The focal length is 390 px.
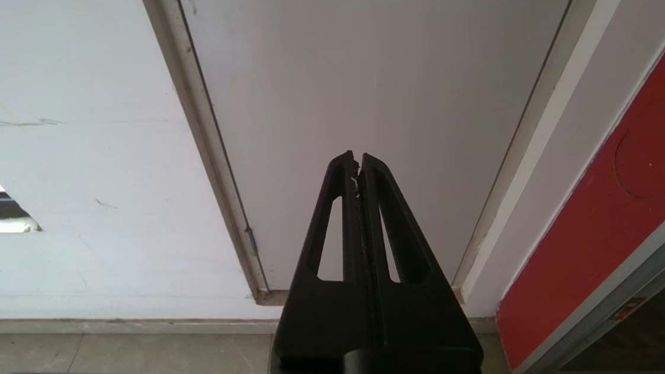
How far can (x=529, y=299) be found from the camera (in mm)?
864

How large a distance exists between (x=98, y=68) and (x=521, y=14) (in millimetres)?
572

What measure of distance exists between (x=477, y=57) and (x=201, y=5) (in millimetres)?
382

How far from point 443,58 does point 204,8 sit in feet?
1.091

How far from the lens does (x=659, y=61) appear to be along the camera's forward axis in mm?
509

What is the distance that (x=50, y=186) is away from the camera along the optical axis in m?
0.693

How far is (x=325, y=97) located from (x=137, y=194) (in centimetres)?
40.5

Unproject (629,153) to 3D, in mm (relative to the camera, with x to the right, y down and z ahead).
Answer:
(430, -48, 564)

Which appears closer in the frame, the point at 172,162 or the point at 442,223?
the point at 172,162

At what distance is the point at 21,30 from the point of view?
0.473 m

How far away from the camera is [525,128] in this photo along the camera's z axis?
0.647 metres

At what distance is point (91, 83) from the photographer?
0.531m

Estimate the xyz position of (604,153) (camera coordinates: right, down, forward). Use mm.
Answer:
(430, -53, 615)

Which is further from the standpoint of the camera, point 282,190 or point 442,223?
point 442,223

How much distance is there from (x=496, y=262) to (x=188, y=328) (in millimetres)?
885

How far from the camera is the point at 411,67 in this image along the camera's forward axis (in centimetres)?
55.6

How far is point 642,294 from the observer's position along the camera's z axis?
2.003 feet

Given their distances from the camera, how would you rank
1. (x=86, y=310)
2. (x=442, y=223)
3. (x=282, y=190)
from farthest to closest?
(x=86, y=310) > (x=442, y=223) > (x=282, y=190)

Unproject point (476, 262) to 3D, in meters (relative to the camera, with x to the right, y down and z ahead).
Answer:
(0.342, 0.178, 0.926)

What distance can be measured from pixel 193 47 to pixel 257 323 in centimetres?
85.1

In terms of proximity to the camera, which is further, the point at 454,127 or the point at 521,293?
the point at 521,293

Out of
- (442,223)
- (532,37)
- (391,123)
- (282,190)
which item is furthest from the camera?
(442,223)

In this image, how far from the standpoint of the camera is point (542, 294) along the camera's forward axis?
807mm
